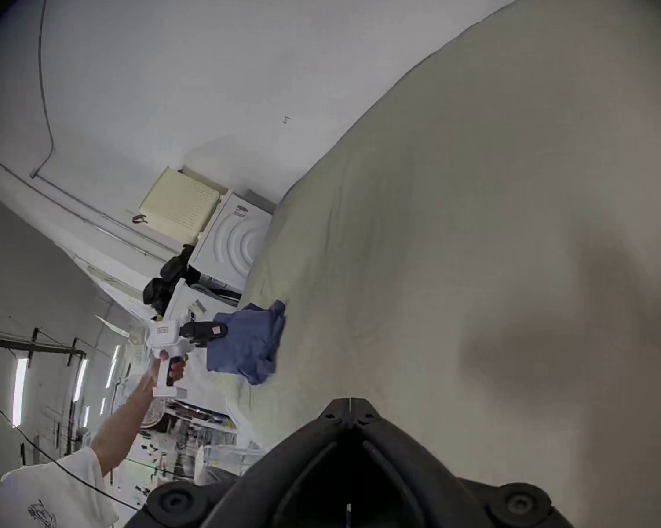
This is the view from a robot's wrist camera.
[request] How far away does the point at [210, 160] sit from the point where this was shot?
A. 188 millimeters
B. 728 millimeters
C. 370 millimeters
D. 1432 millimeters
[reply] D
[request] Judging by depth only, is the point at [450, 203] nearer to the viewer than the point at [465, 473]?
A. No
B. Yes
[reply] A
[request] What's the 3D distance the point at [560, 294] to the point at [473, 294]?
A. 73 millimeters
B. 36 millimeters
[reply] A
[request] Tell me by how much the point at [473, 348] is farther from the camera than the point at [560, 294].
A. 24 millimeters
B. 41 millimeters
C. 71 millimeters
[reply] B
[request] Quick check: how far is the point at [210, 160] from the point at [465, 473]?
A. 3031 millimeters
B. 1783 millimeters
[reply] B
